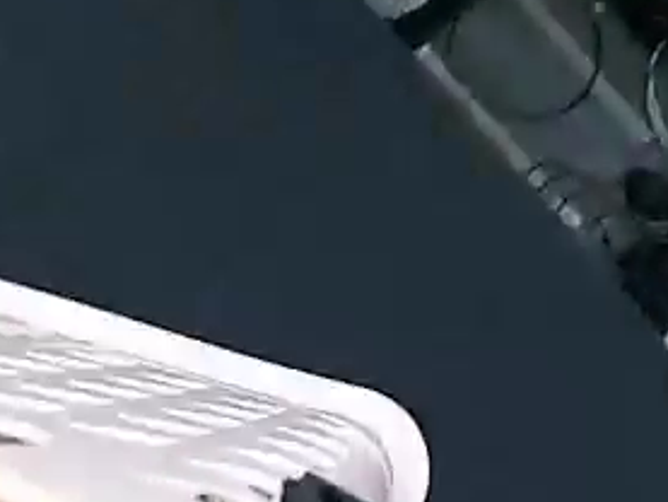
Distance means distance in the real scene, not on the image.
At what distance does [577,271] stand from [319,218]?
11.4cm

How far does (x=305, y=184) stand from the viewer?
389 millimetres

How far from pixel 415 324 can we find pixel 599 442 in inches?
3.38

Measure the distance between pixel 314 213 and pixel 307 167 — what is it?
18mm

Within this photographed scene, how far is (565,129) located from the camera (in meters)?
1.314

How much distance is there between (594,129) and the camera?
4.374 ft

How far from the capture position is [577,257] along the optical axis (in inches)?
17.19

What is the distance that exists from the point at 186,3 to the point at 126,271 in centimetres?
10.9

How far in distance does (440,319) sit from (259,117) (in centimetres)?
9.6

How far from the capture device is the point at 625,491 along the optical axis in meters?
0.400

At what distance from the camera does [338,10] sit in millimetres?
431

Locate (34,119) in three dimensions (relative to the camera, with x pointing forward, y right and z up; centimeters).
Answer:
(35.0, -9.4, 4.1)

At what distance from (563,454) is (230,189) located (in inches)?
6.04

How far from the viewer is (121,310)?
1.112 ft

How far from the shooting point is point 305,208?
38.5cm

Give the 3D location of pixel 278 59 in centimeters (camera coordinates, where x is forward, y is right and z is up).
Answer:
(40.7, -2.0, 6.9)

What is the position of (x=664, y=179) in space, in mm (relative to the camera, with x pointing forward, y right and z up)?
(1315, 393, 84)

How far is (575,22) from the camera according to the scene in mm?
1388
